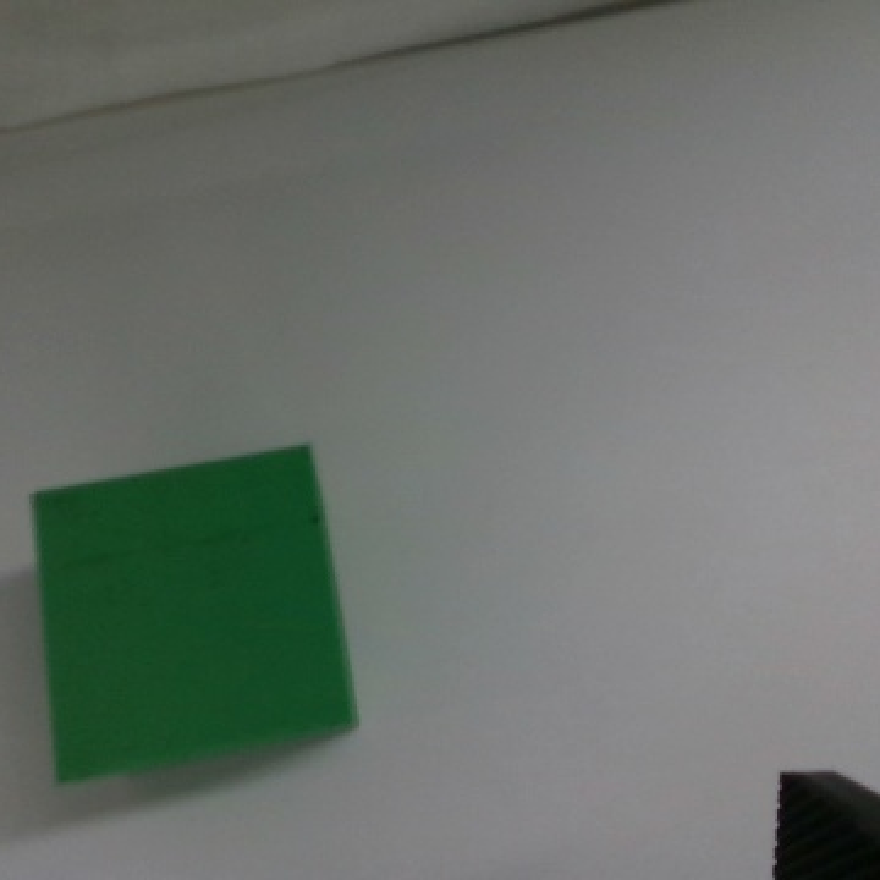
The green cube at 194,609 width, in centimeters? I'd estimate 5.3 cm.
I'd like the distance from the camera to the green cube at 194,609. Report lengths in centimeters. Somewhere near 19.9 cm.
